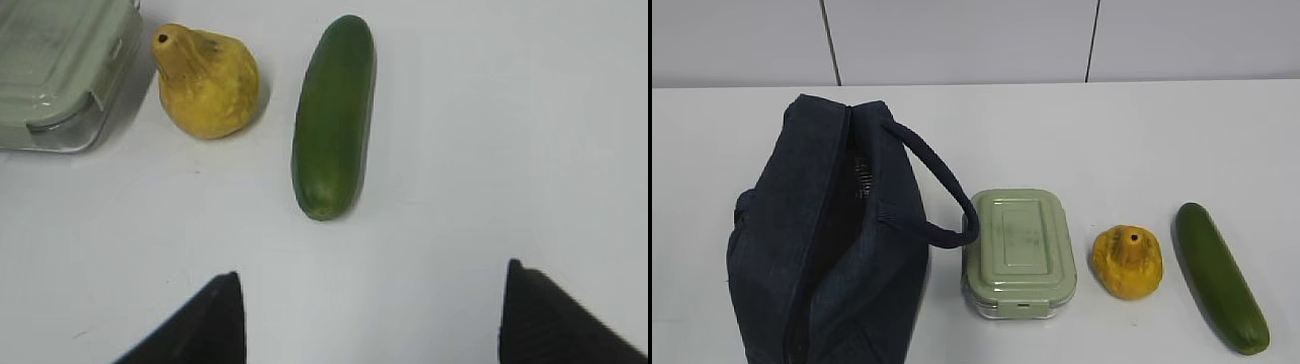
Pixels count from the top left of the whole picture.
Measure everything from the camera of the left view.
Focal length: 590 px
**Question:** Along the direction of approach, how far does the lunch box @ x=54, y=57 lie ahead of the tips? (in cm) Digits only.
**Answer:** 28.9

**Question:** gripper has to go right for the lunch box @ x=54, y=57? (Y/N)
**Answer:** N

